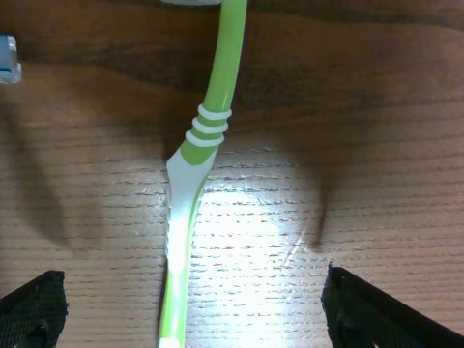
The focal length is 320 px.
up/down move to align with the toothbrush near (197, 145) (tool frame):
Up 1.8 inches
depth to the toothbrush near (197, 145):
3.0 inches
